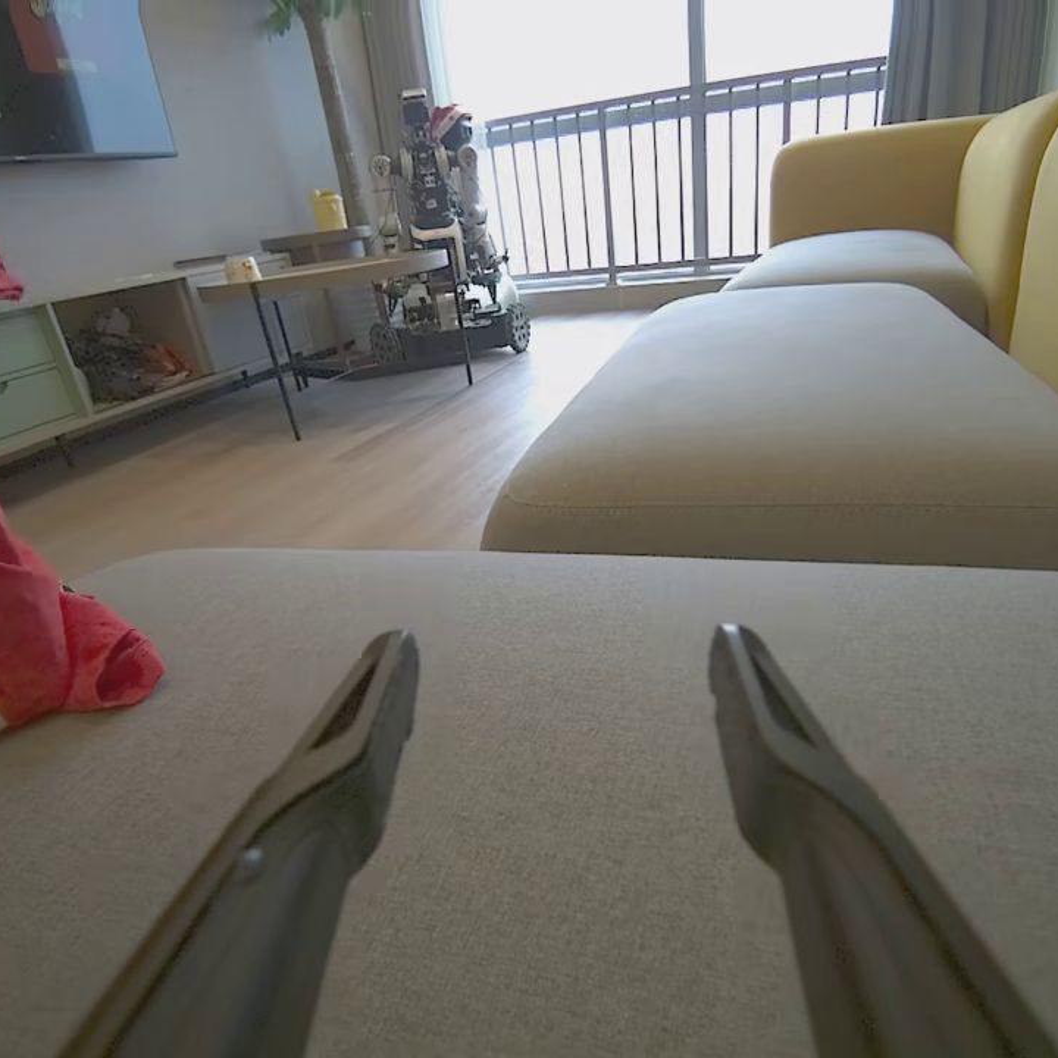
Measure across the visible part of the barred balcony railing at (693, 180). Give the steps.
Actual size ≈ 74.0 cm
Edge pixels: (678, 89), (709, 269)
Apparent size = sqrt((709 - 678)^2 + (269 - 89)^2) = 183 px
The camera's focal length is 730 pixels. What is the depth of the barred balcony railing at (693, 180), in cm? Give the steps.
Distance = focal length * actual size / apparent size = 730 * 74.0 / 183 = 295.2 cm
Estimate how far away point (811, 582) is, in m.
0.371
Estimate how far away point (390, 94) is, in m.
3.224
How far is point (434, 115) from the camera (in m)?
2.585
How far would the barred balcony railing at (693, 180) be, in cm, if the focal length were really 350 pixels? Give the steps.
Distance = focal length * actual size / apparent size = 350 * 74.0 / 183 = 141.5 cm
